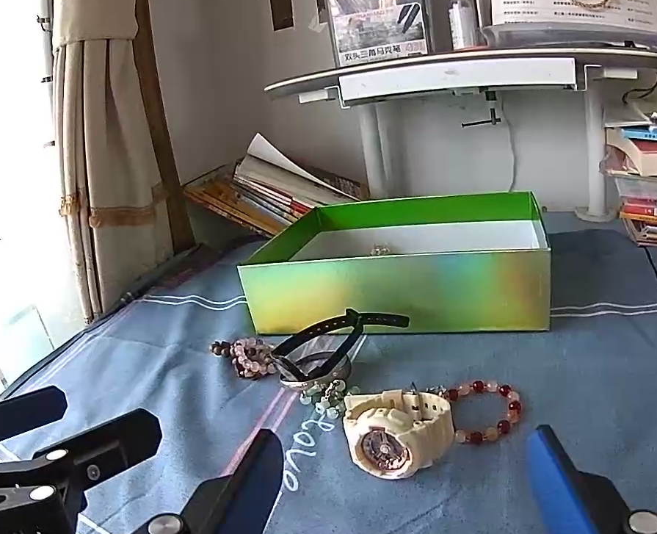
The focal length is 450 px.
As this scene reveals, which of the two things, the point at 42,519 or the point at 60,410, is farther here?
the point at 60,410

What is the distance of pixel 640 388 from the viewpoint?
0.806ft

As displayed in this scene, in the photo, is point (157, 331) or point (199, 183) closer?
point (157, 331)

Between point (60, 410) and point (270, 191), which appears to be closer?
point (60, 410)

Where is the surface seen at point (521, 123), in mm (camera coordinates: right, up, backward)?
(300, 240, -657)

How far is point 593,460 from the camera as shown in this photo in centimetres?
20.6

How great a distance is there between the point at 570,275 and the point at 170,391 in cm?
40.7

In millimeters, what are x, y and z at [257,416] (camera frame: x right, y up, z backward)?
(-56, -109, -323)

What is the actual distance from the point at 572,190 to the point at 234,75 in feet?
2.12

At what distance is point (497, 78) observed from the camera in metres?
0.40

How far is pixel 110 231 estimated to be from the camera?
1.918 feet

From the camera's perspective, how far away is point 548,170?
0.67m

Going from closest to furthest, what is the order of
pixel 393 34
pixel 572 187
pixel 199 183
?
pixel 393 34
pixel 572 187
pixel 199 183

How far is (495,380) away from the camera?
11.73 inches

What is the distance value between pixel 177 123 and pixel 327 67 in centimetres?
27.4

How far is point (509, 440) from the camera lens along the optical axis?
0.24 meters

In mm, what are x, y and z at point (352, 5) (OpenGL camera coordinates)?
(18, 362, -551)

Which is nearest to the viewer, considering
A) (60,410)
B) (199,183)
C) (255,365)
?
(60,410)

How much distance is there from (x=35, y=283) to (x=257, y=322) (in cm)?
42.4

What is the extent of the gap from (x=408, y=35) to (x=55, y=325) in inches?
25.98

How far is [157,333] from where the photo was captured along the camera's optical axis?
0.50m

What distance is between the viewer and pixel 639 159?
400 millimetres

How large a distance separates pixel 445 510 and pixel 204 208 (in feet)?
2.19
